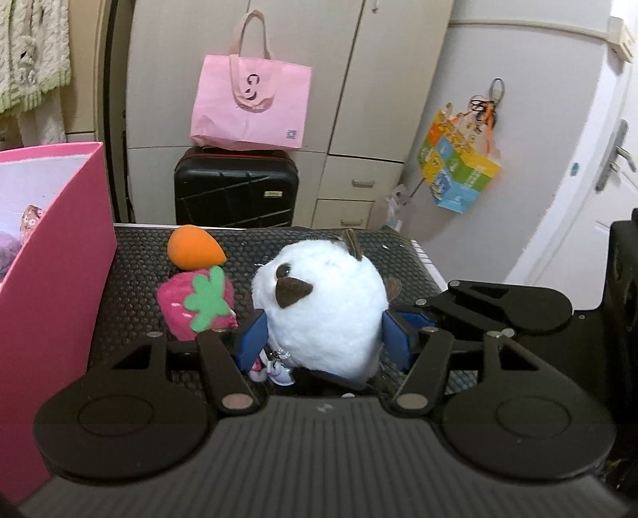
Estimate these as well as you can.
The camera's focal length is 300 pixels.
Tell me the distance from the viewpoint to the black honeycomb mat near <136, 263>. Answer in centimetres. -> 24.0 centimetres
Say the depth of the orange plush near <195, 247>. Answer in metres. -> 0.233 metres
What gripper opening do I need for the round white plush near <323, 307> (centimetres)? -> 7.0 centimetres
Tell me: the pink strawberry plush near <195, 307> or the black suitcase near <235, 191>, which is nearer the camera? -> the pink strawberry plush
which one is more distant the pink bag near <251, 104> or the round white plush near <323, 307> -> the pink bag
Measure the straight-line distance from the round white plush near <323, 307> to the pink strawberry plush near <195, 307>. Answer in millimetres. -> 93 millimetres
